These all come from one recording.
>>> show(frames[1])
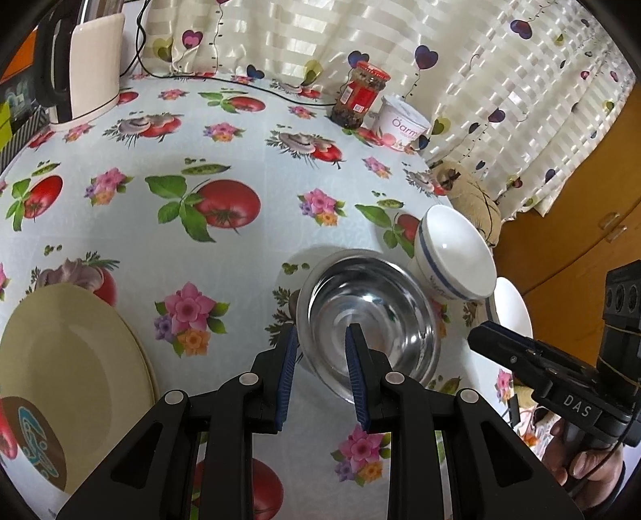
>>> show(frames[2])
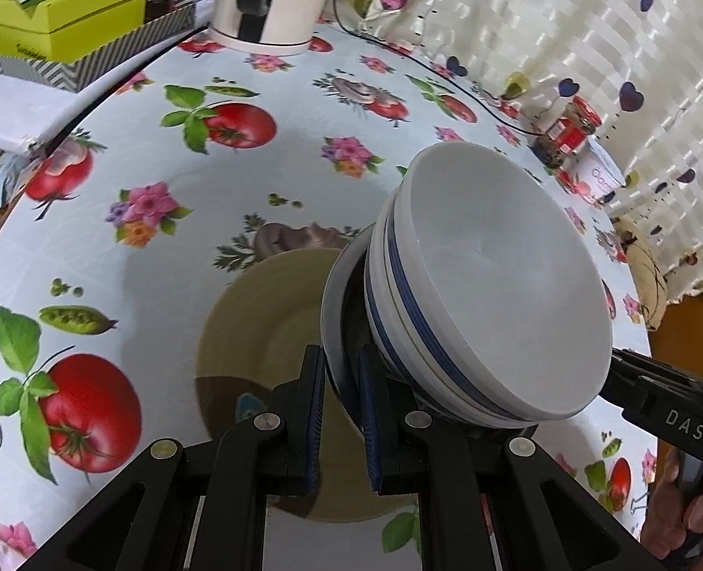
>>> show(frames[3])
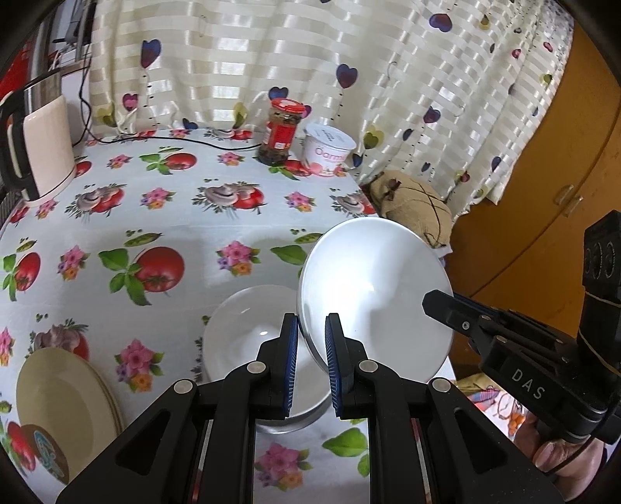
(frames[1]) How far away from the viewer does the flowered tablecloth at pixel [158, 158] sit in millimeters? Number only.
224
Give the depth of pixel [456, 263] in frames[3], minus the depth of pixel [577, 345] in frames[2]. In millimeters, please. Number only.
802
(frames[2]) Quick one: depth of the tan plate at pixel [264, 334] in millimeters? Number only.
163
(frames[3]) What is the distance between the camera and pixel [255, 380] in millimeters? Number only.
71
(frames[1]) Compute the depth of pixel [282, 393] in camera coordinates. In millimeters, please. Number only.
74
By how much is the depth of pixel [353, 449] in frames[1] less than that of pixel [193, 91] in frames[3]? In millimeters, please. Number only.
214
